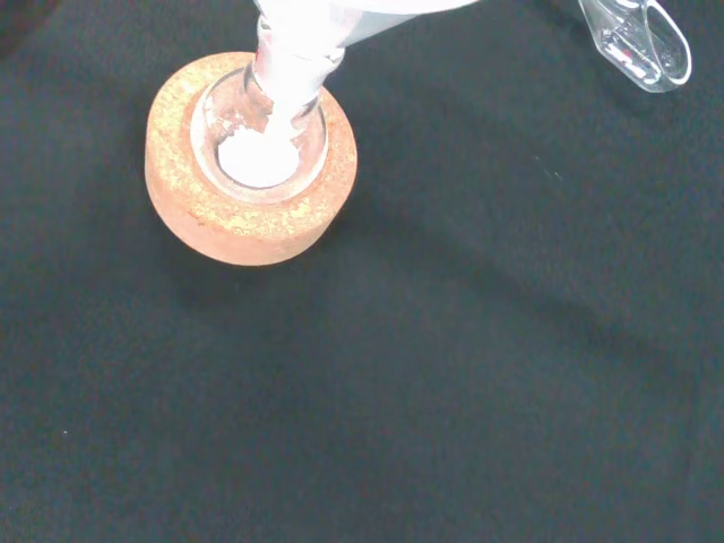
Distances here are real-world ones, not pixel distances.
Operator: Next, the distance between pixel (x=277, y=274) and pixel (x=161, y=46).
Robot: About 0.110 m.
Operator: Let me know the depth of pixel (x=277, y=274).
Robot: About 0.279 m.
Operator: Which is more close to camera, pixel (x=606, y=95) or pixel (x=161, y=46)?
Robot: Pixel (x=161, y=46).
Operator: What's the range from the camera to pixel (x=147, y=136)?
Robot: About 0.249 m.
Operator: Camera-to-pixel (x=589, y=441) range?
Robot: About 0.303 m.
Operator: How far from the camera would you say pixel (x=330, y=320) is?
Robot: About 0.281 m.
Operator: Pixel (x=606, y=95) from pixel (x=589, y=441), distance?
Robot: About 0.186 m.
